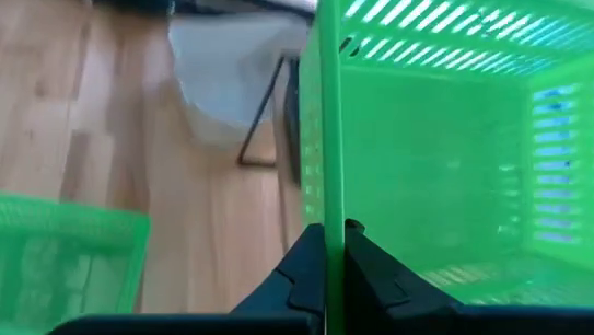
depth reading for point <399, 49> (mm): 192
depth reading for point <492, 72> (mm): 226
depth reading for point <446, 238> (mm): 213
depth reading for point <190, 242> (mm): 396
